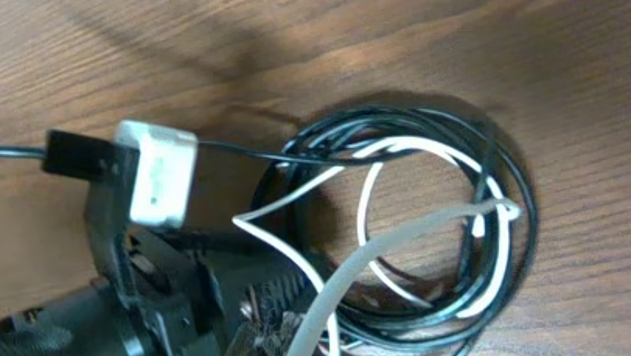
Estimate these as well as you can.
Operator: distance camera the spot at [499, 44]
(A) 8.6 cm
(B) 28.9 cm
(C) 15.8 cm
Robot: B
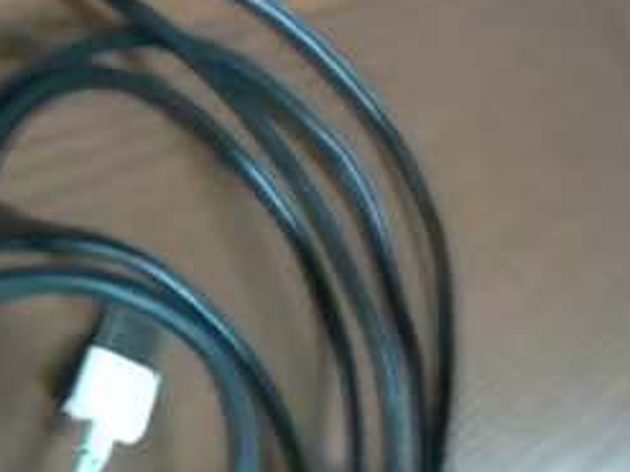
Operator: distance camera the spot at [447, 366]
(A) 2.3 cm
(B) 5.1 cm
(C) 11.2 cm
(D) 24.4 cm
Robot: D
